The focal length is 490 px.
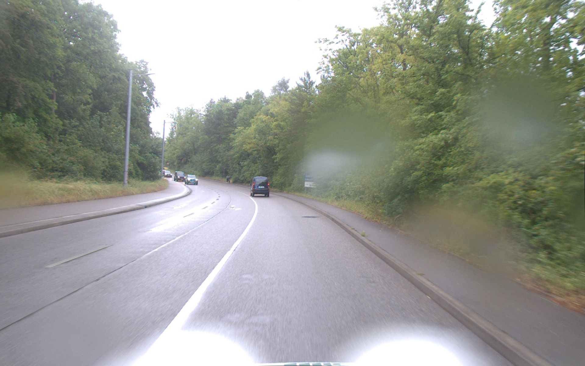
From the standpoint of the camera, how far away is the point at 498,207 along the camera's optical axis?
377 inches

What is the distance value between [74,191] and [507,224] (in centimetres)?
2115

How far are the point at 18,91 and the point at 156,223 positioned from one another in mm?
13468

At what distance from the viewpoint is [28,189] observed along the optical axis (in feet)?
64.9

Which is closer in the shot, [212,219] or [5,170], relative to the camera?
[212,219]

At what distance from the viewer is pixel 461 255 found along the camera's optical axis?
9601 millimetres

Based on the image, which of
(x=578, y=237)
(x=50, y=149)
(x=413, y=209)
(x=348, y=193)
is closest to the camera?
(x=578, y=237)

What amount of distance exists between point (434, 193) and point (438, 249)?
14.7 feet

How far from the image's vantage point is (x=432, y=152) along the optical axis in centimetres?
1483

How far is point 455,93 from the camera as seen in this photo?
17.7 m

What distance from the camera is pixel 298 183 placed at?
5301 centimetres

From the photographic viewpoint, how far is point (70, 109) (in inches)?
1462

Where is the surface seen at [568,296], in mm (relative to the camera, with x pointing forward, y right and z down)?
(6119, 3370, 1376)

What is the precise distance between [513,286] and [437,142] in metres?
8.19

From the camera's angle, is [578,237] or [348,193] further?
[348,193]

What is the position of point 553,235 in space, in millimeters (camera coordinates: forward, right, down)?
(8028, 4176, 856)

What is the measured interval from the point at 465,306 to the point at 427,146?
9.64 meters

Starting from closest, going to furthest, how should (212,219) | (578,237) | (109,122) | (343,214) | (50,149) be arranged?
1. (578,237)
2. (212,219)
3. (343,214)
4. (50,149)
5. (109,122)

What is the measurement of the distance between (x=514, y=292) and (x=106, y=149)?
127 ft

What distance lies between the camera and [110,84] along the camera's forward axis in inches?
1849

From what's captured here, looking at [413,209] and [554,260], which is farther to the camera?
[413,209]

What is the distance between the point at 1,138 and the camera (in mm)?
22274

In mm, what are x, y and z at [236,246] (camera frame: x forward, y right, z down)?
(11622, -1445, 1504)
